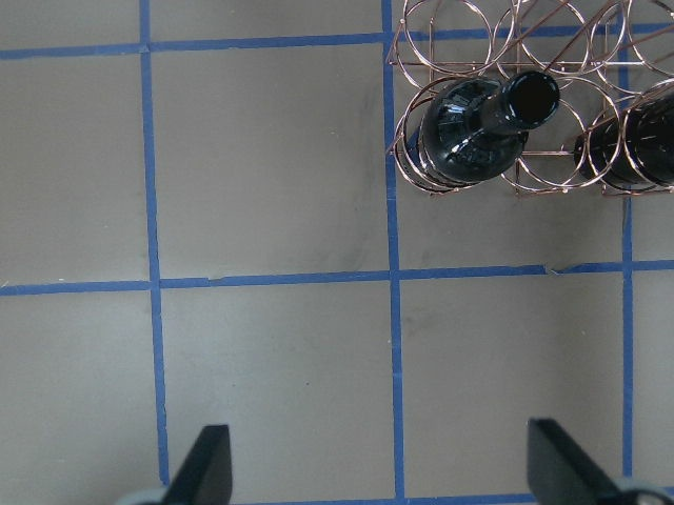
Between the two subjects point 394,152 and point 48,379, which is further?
point 48,379

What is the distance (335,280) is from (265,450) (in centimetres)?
19.2

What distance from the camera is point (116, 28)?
1.591ft

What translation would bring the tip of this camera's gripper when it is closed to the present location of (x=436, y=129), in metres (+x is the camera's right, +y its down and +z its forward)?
(0.052, -0.141, 0.170)

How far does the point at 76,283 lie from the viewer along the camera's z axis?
1.631 feet

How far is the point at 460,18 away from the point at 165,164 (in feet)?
1.082

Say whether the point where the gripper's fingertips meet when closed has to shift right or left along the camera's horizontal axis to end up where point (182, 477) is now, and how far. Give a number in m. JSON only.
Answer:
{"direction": "left", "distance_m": 0.048}

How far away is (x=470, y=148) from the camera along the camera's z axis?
31.7 cm

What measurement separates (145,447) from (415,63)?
18.94 inches

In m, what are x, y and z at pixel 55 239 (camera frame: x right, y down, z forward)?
(-0.293, -0.010, 0.495)

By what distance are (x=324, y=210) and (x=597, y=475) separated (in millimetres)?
400

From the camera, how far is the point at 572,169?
490 mm

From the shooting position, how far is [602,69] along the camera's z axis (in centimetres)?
48.7

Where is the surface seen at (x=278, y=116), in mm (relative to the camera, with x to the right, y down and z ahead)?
(-65, -134, 489)

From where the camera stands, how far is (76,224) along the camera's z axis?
0.494 metres

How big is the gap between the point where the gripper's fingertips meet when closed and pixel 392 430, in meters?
0.369

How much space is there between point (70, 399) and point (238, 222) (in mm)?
255

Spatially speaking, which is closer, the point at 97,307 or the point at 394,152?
the point at 394,152

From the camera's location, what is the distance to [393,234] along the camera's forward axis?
494 millimetres

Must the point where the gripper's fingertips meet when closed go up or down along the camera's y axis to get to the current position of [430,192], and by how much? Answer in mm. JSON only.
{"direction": "up", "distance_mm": 115}

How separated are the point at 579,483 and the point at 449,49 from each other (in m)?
0.454

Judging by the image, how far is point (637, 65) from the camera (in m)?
0.486

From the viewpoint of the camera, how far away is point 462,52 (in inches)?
19.13

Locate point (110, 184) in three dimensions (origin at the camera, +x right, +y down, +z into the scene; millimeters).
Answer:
(-236, -66, 492)

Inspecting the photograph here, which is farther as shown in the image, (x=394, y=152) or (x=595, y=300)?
(x=595, y=300)
